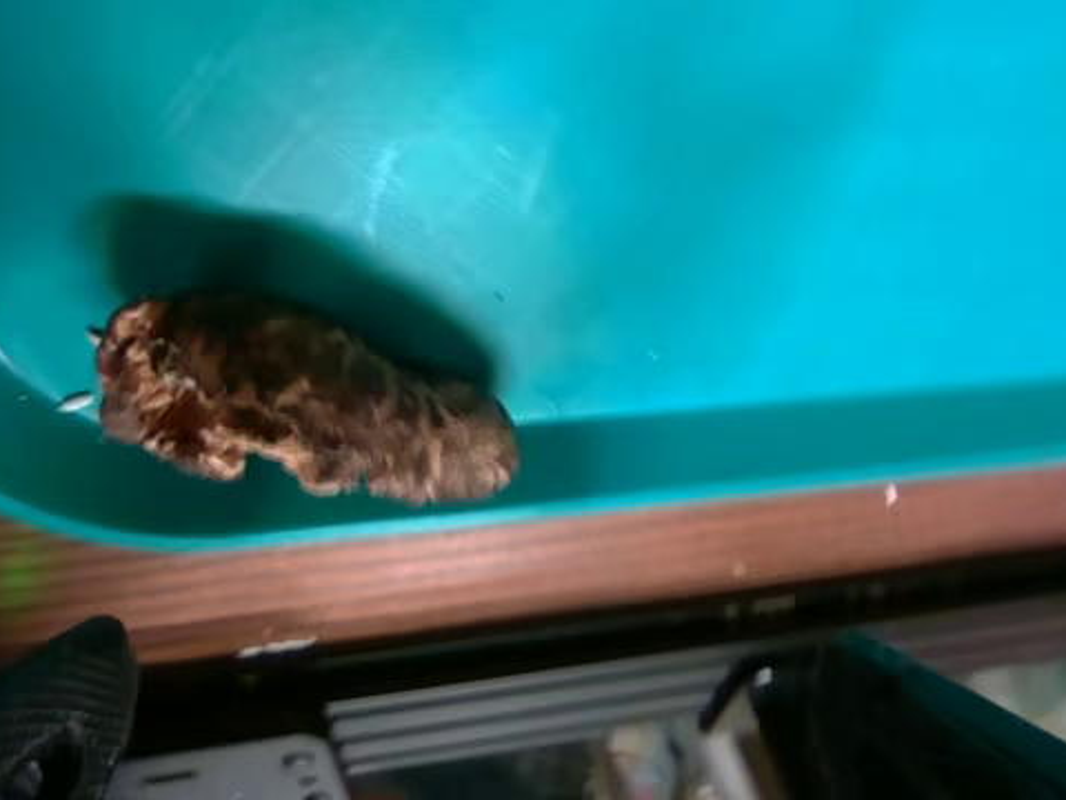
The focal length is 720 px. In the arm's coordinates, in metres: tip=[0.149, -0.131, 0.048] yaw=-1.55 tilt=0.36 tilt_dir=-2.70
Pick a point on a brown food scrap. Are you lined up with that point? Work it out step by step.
Brown food scrap: pixel (236, 378)
Where the gripper would land: (439, 450)
Offset right in the picture ≈ -0.029 m
Offset up in the picture ≈ 0.021 m
Picture right, in the arm's axes = (cos(yaw), sin(yaw)) = (cos(-1.55), sin(-1.55)) = (0.021, -1.000)
Picture up, in the arm's axes = (-sin(yaw), cos(yaw)) = (1.000, 0.021)
Move = offset right × picture right + offset up × picture up = -0.029 × (0.021, -1.000) + 0.021 × (1.000, 0.021) = (0.020, 0.029) m
Target = tip + move = (0.149, -0.131) + (0.020, 0.029) = (0.169, -0.102) m
Distance to move = √(0.020² + 0.029²) = 0.035 m
Lined up (within 0.02 m)? 0.035 ≥ 0.02, so no
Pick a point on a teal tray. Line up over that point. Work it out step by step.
Teal tray: pixel (778, 230)
Where the gripper would land: (439, 450)
Offset right in the picture ≈ 0.064 m
Offset up in the picture ≈ 0.024 m
Picture right, in the arm's axes = (cos(yaw), sin(yaw)) = (cos(-1.55), sin(-1.55)) = (0.021, -1.000)
Picture up, in the arm's axes = (-sin(yaw), cos(yaw)) = (1.000, 0.021)
Move = offset right × picture right + offset up × picture up = 0.064 × (0.021, -1.000) + 0.024 × (1.000, 0.021) = (0.025, -0.063) m
Target = tip + move = (0.149, -0.131) + (0.025, -0.063) = (0.174, -0.194) m
Distance to move = √(0.025² + (-0.063)²) = 0.068 m
Already lined up (within 0.02 m)? 0.068 ≥ 0.02, so no
